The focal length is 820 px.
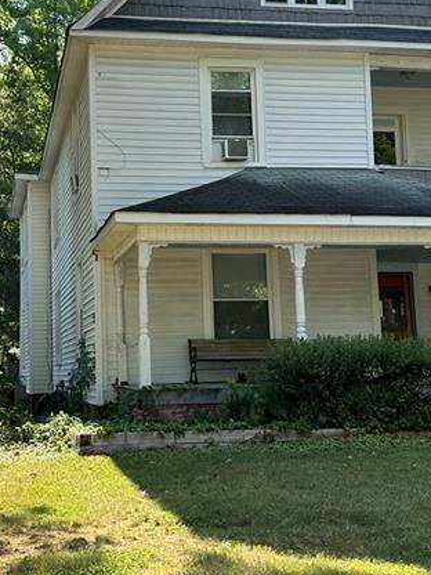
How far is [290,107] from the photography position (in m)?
14.4

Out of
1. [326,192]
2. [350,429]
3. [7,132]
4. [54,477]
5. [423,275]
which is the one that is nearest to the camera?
[54,477]

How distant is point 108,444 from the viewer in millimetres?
10248

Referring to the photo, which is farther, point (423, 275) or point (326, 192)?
point (423, 275)

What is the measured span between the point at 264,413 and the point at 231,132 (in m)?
5.43

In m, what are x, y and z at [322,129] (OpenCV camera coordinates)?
(1.87, -2.79, 14.54)

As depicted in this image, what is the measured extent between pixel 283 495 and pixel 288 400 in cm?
405

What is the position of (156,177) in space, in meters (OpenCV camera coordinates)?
(-0.99, -1.84, 13.61)

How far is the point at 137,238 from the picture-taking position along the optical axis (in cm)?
1146

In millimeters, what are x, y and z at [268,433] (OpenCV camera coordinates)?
(663, 1843, 10547)

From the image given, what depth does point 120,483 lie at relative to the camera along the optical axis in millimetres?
7999

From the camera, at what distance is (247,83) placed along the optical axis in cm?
1438

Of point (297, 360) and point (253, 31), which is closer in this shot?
point (297, 360)

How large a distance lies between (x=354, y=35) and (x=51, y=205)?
1024cm

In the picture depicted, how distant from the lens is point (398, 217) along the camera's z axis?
1206 cm

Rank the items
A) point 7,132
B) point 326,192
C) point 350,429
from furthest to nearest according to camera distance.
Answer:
point 7,132 → point 326,192 → point 350,429

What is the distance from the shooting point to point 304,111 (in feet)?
47.4

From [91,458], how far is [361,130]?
8001 millimetres

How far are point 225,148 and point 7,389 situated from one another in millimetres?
11774

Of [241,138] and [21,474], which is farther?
[241,138]

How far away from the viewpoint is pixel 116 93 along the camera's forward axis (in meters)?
13.6

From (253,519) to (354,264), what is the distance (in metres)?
8.94

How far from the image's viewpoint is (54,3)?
104 feet
